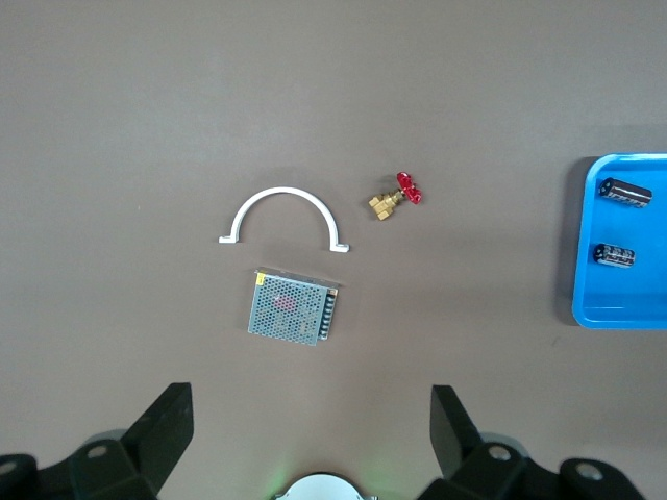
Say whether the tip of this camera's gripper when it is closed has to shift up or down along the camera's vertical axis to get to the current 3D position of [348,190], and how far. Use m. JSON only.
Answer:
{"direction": "up", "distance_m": 0.161}

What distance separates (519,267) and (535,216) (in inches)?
3.25

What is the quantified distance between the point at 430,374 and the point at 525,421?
18.6 cm

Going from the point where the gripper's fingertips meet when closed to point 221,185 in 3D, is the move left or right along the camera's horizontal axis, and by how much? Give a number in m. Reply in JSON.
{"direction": "left", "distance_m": 0.169}

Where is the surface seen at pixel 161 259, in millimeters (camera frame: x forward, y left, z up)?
(655, 286, -9)

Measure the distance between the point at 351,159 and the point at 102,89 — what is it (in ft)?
1.290

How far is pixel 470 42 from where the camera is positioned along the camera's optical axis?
0.576m

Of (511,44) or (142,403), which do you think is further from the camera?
(142,403)

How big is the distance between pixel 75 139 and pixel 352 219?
45.0 cm

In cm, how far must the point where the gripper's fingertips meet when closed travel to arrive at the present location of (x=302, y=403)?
56.7

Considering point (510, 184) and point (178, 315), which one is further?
point (178, 315)

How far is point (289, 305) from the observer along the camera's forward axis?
2.057 feet

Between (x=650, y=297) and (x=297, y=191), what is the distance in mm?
580

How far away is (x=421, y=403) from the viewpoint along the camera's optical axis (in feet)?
2.251

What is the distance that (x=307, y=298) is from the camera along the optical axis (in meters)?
0.621

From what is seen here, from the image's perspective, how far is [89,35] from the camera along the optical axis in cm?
59.4

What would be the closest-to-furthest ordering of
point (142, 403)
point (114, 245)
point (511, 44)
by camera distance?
point (511, 44) < point (114, 245) < point (142, 403)

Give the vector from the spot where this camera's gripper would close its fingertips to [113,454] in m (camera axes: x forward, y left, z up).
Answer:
(-0.061, 0.047, 0.011)

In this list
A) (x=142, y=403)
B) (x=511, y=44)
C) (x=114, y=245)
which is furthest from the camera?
(x=142, y=403)

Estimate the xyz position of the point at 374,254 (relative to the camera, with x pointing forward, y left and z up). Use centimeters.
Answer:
(64.0, -6.0, -0.1)

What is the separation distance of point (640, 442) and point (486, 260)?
42.2 cm

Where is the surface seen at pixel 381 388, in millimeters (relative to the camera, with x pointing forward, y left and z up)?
(684, -76, -227)

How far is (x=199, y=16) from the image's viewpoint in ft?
1.912

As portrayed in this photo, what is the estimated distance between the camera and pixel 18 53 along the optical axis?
602 millimetres

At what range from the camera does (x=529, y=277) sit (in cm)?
63.8

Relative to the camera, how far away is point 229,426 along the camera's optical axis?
70.9 cm

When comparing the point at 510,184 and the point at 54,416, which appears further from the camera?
the point at 54,416
